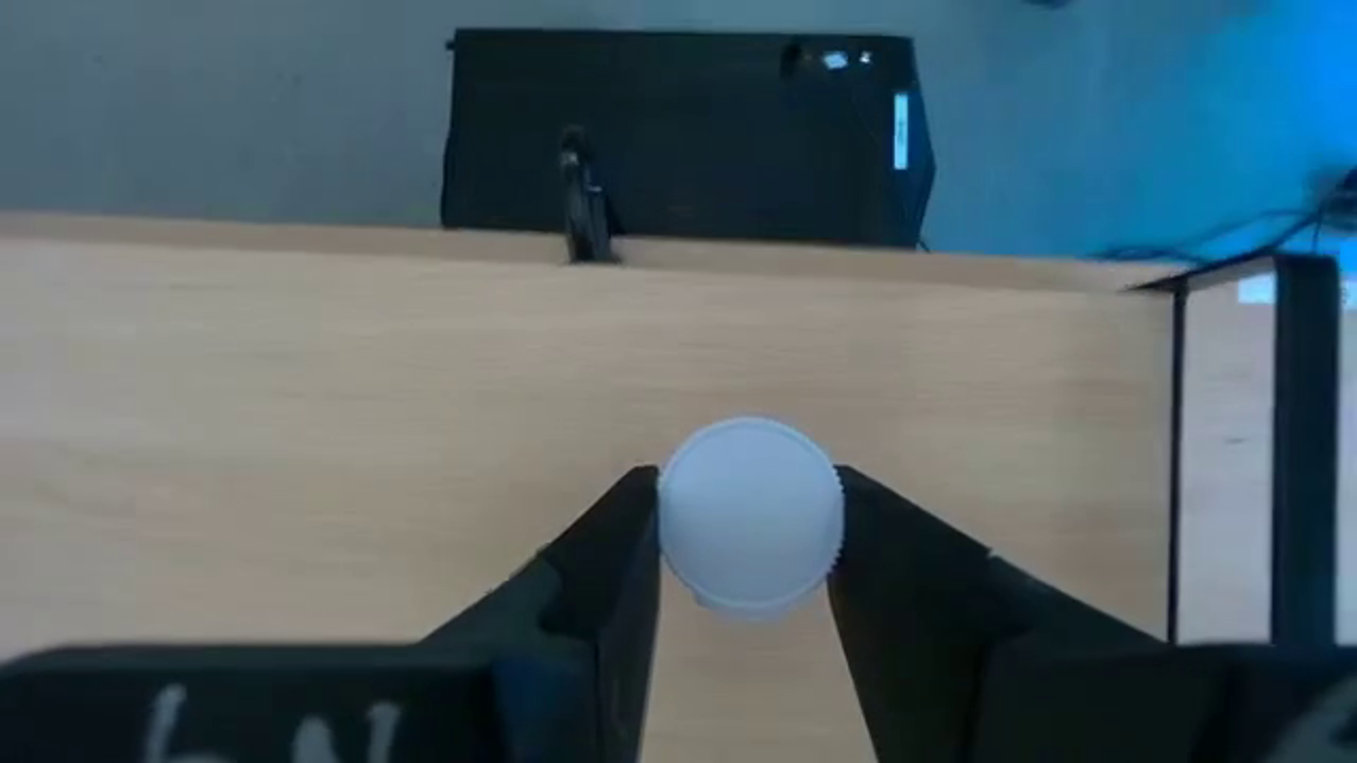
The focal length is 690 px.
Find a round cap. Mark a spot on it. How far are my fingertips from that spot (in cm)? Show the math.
Where the fingertips would meet: at (742, 493), depth ≈ 10.9 cm
Round cap: at (751, 490), depth ≈ 9.6 cm
Ahead = object depth − fingertip depth = 9.6 − 10.9 = -1.3 cm
Right of the fingertips ≈ 0.0 cm
Down from the fingertips ≈ -0.3 cm
Straight-line distance = √(ahead² + right² + down²) = √((-1.3)² + 0.0² + (-0.3)²) = 1.3 cm
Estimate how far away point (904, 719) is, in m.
0.07
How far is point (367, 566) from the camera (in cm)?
15.5
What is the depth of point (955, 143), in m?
1.16
